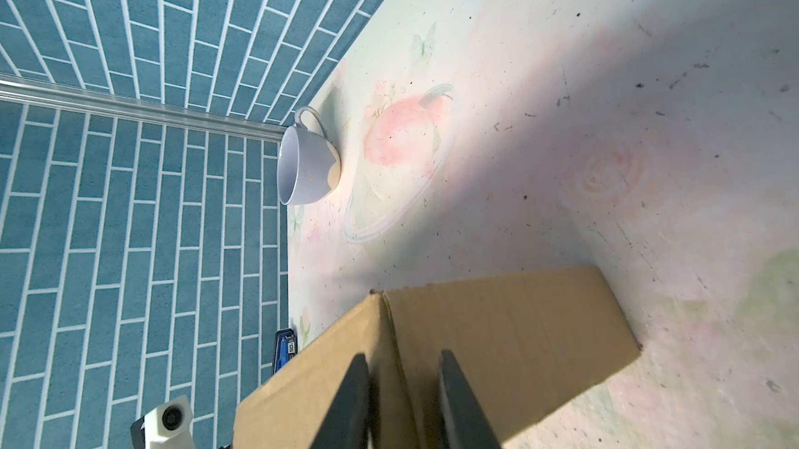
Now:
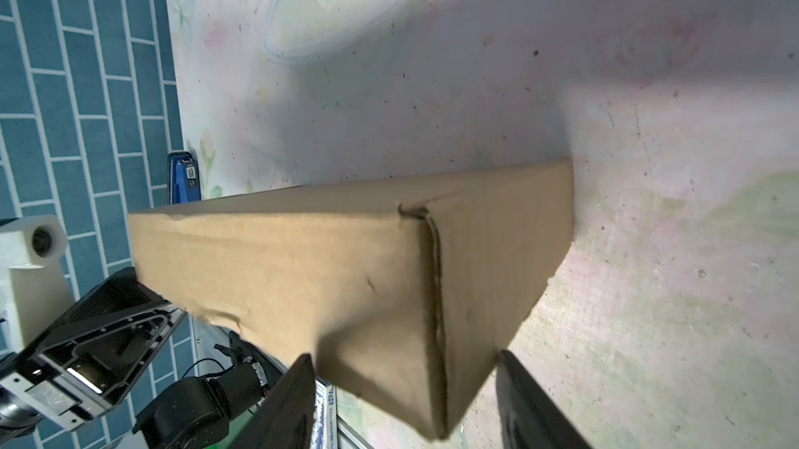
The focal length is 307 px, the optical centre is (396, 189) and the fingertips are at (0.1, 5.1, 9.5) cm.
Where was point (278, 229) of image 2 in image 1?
[318, 348]
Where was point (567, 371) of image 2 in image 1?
out of view
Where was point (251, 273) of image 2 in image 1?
[300, 402]
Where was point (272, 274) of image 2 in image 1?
[311, 392]
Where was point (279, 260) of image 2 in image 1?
[316, 375]
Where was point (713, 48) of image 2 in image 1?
[654, 165]
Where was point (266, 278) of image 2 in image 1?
[308, 399]
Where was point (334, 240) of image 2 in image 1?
[344, 335]
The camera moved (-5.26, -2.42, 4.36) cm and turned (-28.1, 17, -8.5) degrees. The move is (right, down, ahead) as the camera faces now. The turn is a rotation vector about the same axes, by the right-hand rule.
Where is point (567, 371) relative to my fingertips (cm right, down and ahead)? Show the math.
In image 1: out of view, so can't triangulate
Depth by eye ≈ 21.2 cm
Right of the camera ≈ 11.8 cm
Down from the camera ≈ 11.7 cm
From the fingertips = (right, down, depth) − fingertips = (11.8, 11.7, 21.2) − (0.1, 5.1, 9.5) = (11.7, 6.6, 11.7) cm
Would closing now pinch that exact spot? no
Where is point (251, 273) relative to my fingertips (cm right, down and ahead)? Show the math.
In image 1: (300, 402)
Lens distortion: small, but non-square pixels can throw off triangulation
Depth by eye ≈ 11.6 cm
Right of the camera ≈ -5.5 cm
Down from the camera ≈ 3.0 cm
From the fingertips = (right, down, depth) − fingertips = (-5.5, 3.0, 11.6) − (0.1, 5.1, 9.5) = (-5.6, -2.1, 2.1) cm
Would closing now pinch that exact spot? no
